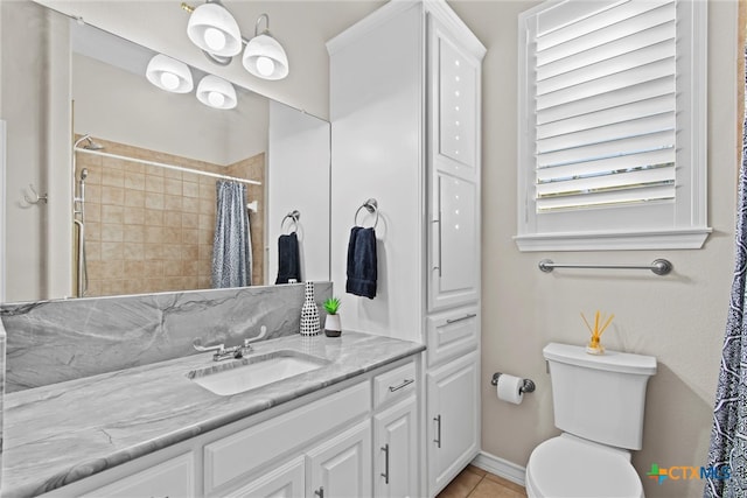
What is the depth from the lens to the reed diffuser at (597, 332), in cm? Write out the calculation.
Opposite edges: (597, 310), (597, 354)
True size parallel to the image plane ≈ 20.2 cm
Size in pixels = 354 − 310 = 44 px
Focal length ≈ 370 px
Distance = focal length × true size ÷ size in pixels = 370 × 20.2 ÷ 44 = 169.9 cm
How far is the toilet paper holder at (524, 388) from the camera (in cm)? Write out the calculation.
Opposite edges: (491, 378), (535, 388)
True size parallel to the image plane ≈ 23.6 cm
Size in pixels = √((535 − 491)² + (388 − 378)²) = 45 px
Distance = focal length × true size ÷ size in pixels = 370 × 23.6 ÷ 45 = 194.0 cm
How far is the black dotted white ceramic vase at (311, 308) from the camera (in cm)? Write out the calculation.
Opposite edges: (310, 280), (309, 336)
True size parallel to the image plane ≈ 27.7 cm
Size in pixels = √((310 − 309)² + (336 − 280)²) = 56 px
Distance = focal length × true size ÷ size in pixels = 370 × 27.7 ÷ 56 = 183.0 cm
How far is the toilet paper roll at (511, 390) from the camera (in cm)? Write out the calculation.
Opposite edges: (509, 374), (509, 403)
True size parallel to the image plane ≈ 14.9 cm
Size in pixels = 403 − 374 = 29 px
Distance = focal length × true size ÷ size in pixels = 370 × 14.9 ÷ 29 = 190.1 cm
